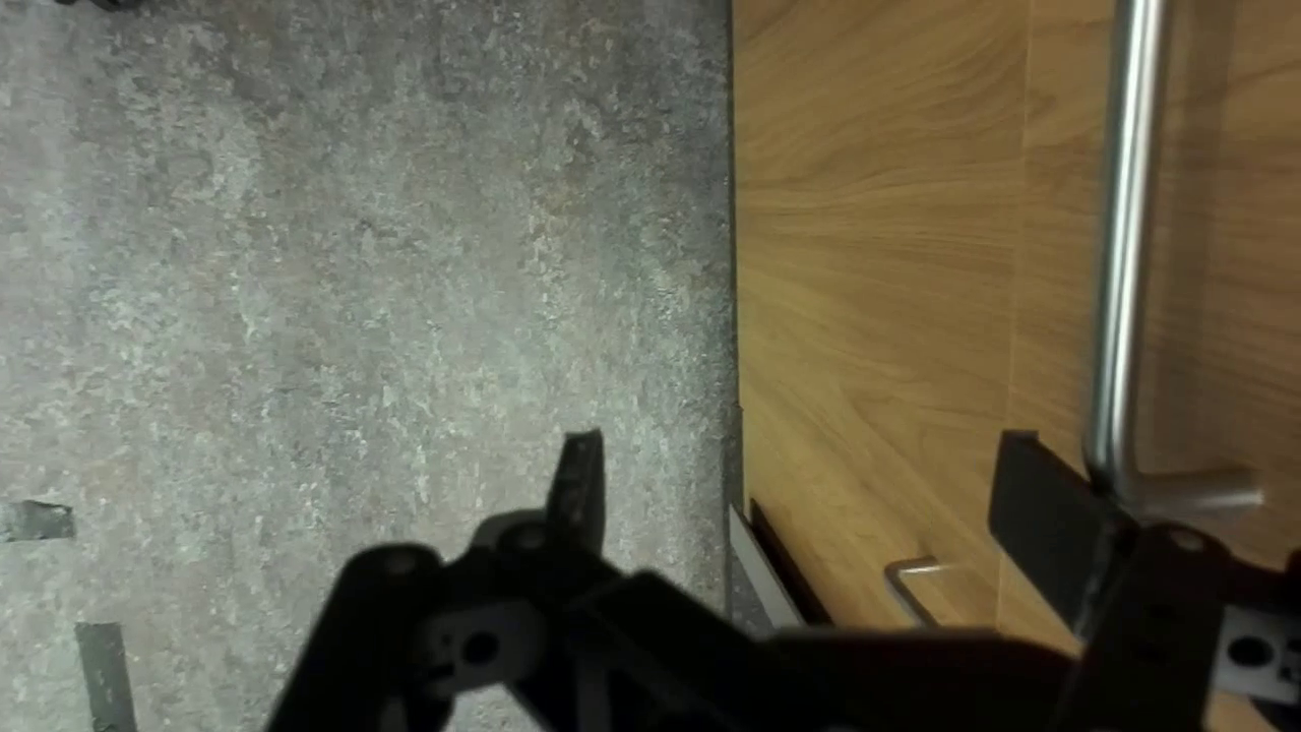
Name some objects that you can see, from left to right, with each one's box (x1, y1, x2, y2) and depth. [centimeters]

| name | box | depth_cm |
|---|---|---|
| gray tape strip | [75, 623, 137, 732] | 91.6 |
| wooden cabinet | [733, 0, 1301, 649] | 37.5 |

